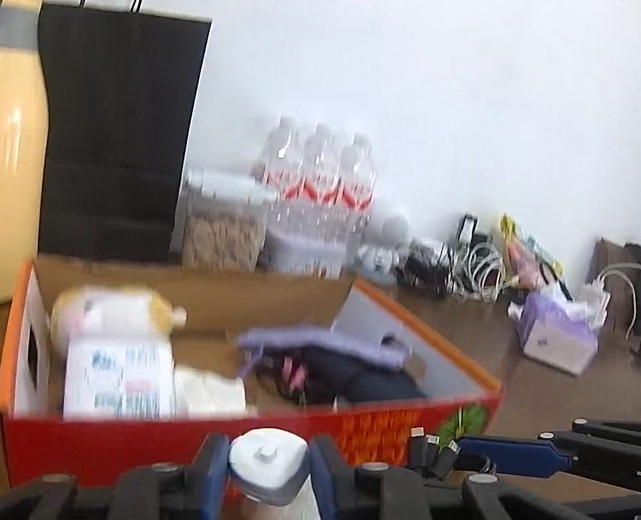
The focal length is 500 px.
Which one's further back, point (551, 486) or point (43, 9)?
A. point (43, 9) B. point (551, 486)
A.
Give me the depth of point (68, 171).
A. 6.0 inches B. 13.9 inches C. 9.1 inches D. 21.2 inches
D.
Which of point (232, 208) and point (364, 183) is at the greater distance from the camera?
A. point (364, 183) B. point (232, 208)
A.
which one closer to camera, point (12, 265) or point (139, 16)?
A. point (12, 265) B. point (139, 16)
A.
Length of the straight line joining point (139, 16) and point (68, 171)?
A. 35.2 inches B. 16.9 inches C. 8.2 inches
C.
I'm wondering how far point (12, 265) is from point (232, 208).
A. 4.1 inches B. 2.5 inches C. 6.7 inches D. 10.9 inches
D.
